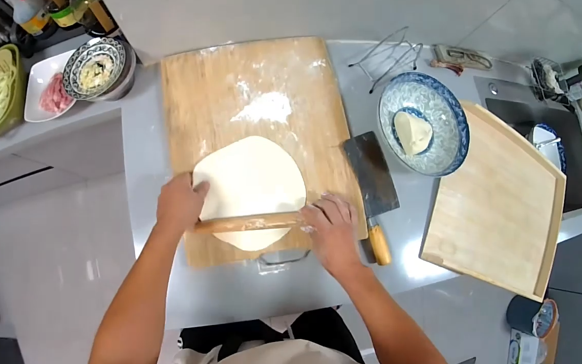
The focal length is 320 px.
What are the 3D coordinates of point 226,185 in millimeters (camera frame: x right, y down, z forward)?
(-122, 6, 588)

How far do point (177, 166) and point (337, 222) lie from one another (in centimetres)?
31.8

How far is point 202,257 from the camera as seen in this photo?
1.856 feet

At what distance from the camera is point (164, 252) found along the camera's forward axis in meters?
0.417

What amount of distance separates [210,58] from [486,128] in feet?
2.195

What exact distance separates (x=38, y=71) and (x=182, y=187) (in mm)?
505

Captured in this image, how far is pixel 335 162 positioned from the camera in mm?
626

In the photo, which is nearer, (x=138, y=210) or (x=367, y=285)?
(x=367, y=285)

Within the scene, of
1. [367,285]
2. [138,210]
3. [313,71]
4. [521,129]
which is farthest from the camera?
[521,129]

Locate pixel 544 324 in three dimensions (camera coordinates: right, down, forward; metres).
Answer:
(1.522, 0.721, 1.238)

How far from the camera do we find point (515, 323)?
142.6 cm

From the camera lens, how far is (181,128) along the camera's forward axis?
0.592 meters

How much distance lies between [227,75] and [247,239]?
34.1 centimetres

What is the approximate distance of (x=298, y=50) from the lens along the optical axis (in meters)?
0.653

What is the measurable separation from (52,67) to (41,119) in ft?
0.438

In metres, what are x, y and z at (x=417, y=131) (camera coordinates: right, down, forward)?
(0.268, -0.115, 0.627)

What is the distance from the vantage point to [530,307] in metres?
1.287

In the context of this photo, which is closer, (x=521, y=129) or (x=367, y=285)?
(x=367, y=285)

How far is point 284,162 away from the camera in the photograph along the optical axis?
2.014ft

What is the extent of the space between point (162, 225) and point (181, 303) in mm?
210

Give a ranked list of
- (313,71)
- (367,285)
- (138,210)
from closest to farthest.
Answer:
(367,285) < (138,210) < (313,71)

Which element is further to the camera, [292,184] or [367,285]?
[292,184]

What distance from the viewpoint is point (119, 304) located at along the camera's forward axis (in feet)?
1.122
